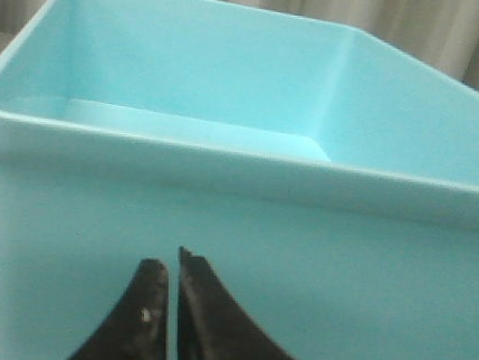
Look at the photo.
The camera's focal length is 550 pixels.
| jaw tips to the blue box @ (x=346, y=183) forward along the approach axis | 46 mm |
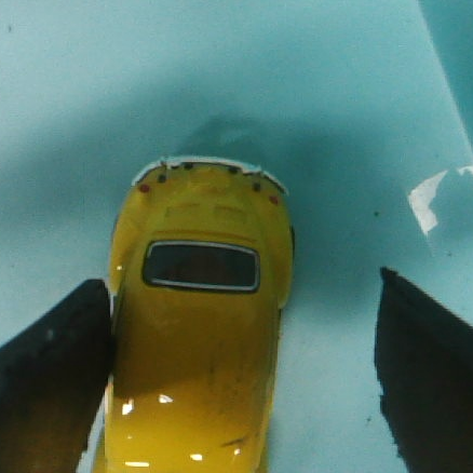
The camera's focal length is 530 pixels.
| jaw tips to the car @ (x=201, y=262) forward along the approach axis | 7 mm |
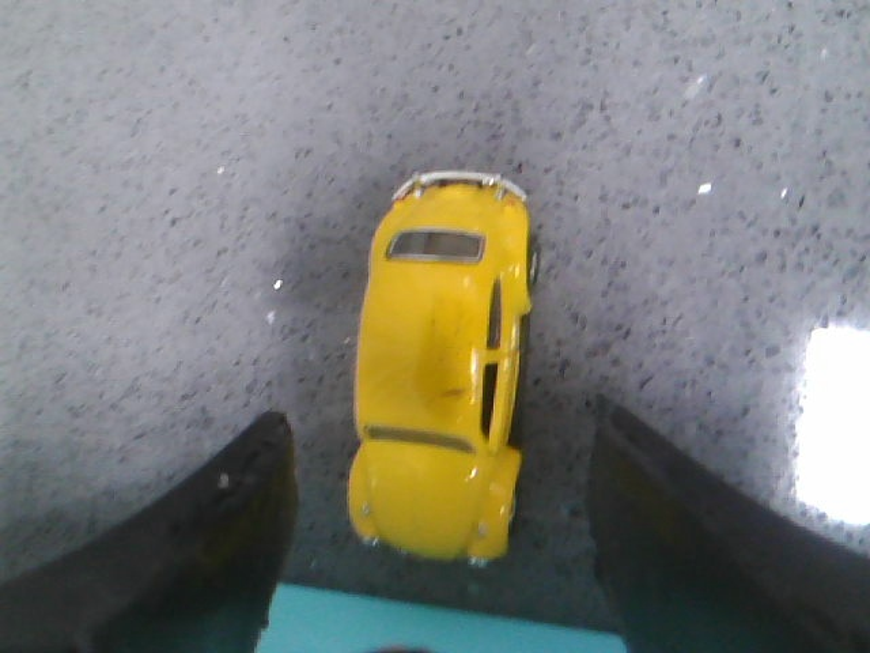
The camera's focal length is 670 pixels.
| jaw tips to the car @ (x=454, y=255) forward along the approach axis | 66 mm |
